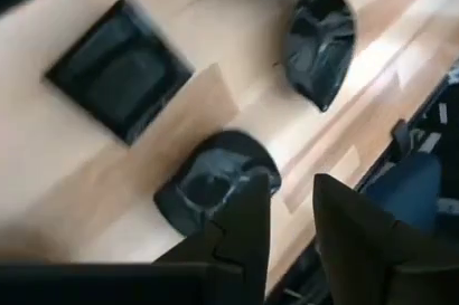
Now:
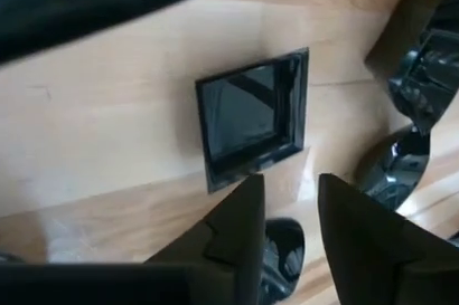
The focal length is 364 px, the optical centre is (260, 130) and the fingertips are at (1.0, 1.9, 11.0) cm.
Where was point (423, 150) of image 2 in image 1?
[340, 1]
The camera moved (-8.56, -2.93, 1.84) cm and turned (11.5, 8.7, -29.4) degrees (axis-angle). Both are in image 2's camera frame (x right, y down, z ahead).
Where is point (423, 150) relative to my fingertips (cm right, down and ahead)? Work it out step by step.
Match in image 1: (340, 1)
Lens distortion: small
Without the rotation = (340, 1) rotated by (-11.5, -8.7, 29.4) degrees = (315, 116)
Disparity in x = 315 - 423 = -108 px
Pixels from centre = 315 - 260 = 55 px
Depth = (focal length × move right - pixels from centre × move ahead) / disparity = (364 × (-8.56) - 55 × 1.84) / (-108) = (-3115.84 - 101.2) / (-108) = -3217.04 / (-108) = 29.8 cm
Right of the camera = (x - centre x) × depth / focal length = (423 - 260) × 29.8 / 364 = 13.3 cm
Down from the camera = (y - centre y) × depth / focal length = (150 - 130) × 29.8 / 364 = 1.6 cm
From the fingertips = (right, down, depth) - fingertips = (13.3, 1.6, 29.8) - (1.0, 1.9, 11.0) = (12.3, -0.3, 18.8) cm
Would the fingertips close on that exact spot? no
